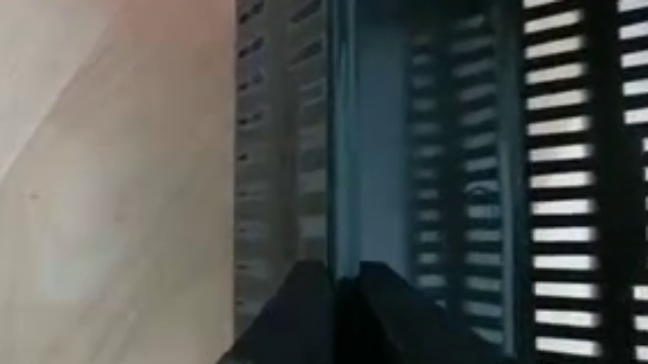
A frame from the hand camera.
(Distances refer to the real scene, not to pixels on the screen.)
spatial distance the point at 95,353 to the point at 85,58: 0.075 meters
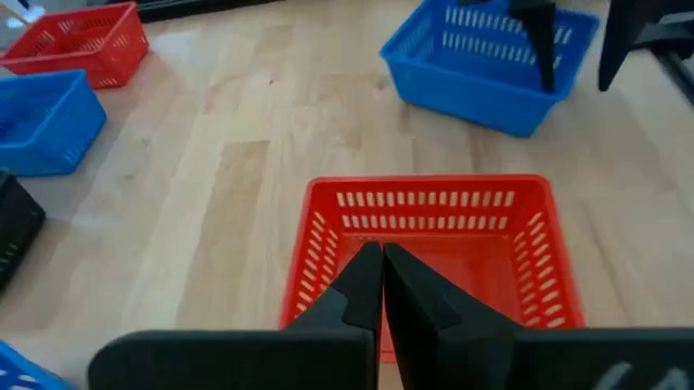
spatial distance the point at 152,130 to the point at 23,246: 0.162 meters
